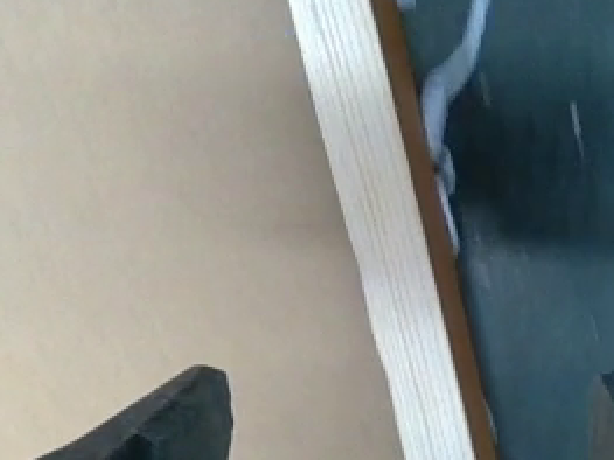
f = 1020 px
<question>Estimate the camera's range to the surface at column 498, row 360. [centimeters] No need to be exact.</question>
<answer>Roughly 21 centimeters</answer>
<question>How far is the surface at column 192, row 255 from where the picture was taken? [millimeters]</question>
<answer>Roughly 217 millimeters</answer>
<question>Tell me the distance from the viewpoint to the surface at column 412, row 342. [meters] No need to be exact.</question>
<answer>Roughly 0.20 meters</answer>
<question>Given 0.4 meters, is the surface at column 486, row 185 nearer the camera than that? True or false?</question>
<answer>True</answer>
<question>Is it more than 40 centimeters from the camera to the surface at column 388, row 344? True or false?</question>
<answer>False</answer>
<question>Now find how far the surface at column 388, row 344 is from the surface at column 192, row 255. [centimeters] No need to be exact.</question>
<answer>Roughly 5 centimeters</answer>
